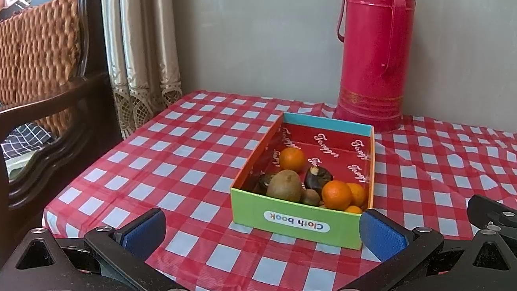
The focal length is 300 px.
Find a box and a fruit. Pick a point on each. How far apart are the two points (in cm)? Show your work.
Box: pixel (339, 146), depth ≈ 52.4 cm
Fruit: pixel (335, 194), depth ≈ 34.4 cm
Gap in the image plane ≈ 7.5 cm
Depth gap = 52.4 − 34.4 = 18.0 cm
Straight-line distance = √(gap in the image plane² + depth gap²) = √(7.5² + 18.0²) = 19.5 cm
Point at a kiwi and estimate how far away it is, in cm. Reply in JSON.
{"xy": [308, 195], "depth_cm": 36.8}
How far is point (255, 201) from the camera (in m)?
0.334
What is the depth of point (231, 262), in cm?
31.3
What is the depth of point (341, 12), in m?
0.574
